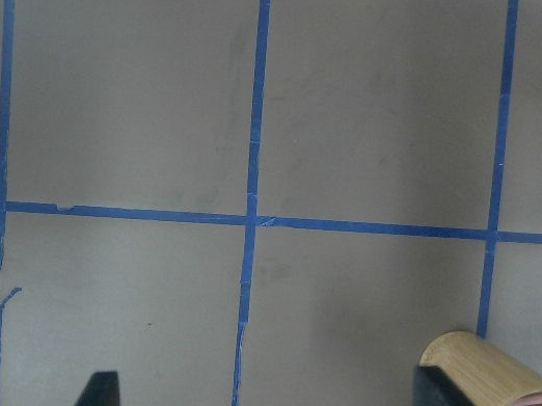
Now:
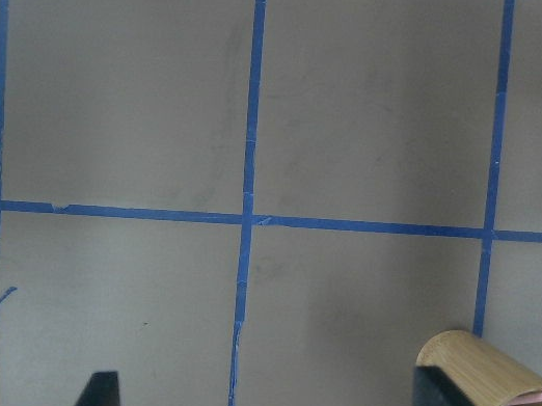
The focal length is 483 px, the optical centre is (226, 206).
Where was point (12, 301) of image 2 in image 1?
[17, 302]
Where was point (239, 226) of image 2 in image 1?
[243, 227]
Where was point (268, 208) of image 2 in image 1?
[272, 209]
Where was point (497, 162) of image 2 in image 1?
[501, 164]
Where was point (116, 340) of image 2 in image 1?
[120, 340]
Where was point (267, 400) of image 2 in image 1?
[270, 401]
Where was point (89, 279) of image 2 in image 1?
[94, 280]
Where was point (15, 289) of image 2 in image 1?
[19, 289]
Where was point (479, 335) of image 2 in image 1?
[482, 337]
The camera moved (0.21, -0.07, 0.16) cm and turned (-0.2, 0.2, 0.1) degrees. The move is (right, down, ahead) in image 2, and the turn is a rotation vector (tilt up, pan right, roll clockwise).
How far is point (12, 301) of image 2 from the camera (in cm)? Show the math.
Same point in image 1: (17, 302)
Lens distortion: small
With the camera's turn undone = (17, 302) rotated by (0.2, -0.2, -0.1) degrees = (15, 301)
Parallax in x = 15 − 12 = 3 px, too small to triangulate
Depth by eye ≈ 47.7 cm
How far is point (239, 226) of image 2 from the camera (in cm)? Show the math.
Same point in image 1: (243, 227)
Lens distortion: small
With the camera's turn undone = (243, 227) rotated by (0.2, -0.2, -0.1) degrees = (241, 225)
Parallax in x = 241 − 239 = 2 px, too small to triangulate
Depth by eye ≈ 47.1 cm
